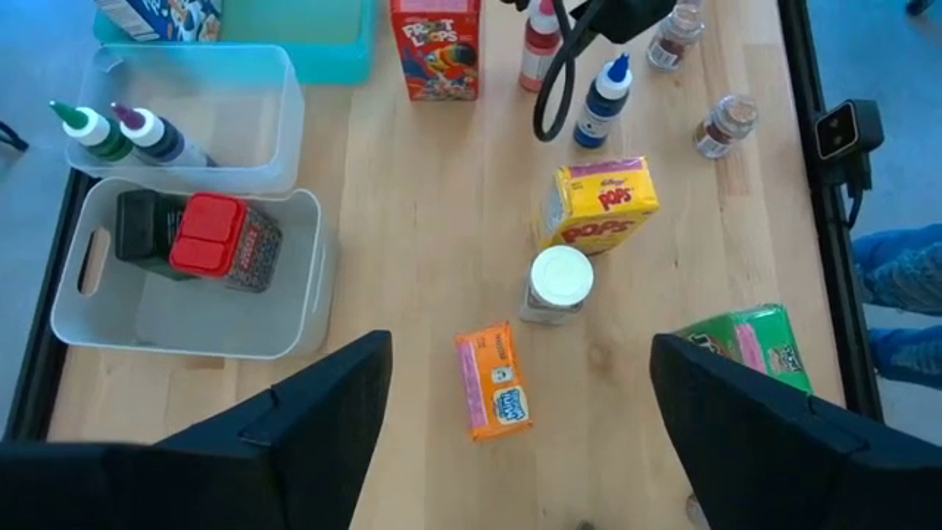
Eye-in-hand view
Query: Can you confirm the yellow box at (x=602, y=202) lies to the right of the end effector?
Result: Yes.
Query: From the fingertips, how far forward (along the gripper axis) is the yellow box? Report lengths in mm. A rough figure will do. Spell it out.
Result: Two hundred thirty-eight millimetres.
